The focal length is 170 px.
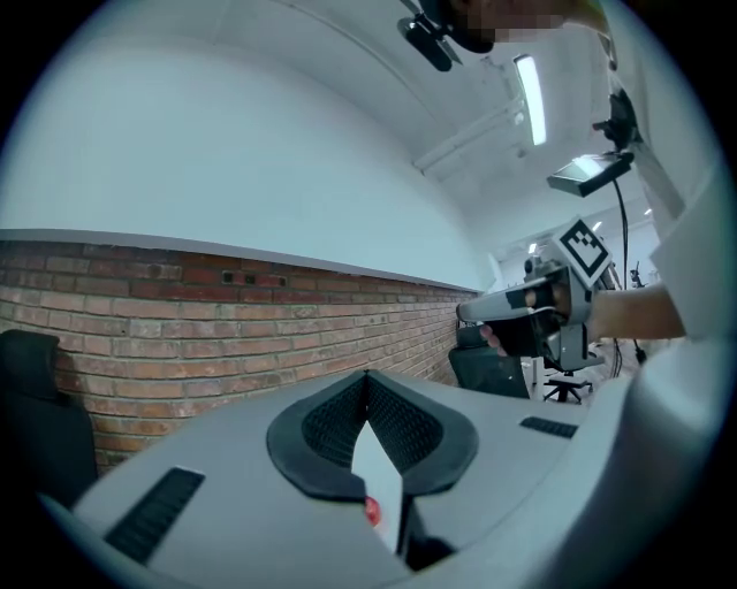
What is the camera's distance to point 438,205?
180.7 centimetres

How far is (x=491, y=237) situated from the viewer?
264.5cm

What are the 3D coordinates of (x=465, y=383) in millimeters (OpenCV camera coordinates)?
(626, 590, 928)

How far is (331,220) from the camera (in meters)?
0.649

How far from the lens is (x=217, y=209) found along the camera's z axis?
0.365m

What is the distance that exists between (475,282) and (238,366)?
266.1cm

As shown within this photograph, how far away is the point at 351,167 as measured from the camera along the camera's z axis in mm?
836

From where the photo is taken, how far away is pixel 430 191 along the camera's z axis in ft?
5.780

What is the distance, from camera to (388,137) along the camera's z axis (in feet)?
4.571

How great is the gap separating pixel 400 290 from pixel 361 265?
0.467m

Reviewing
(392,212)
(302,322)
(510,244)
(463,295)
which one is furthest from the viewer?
(510,244)

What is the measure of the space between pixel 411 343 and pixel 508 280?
196.93 inches

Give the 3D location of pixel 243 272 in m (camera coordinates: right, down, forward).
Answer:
(-0.413, -0.062, 0.510)

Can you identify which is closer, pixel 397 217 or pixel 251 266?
pixel 251 266

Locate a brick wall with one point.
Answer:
(173,310)

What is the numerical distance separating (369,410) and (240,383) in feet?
1.808

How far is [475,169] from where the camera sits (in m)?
2.093

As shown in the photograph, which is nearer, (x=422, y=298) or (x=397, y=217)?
(x=397, y=217)
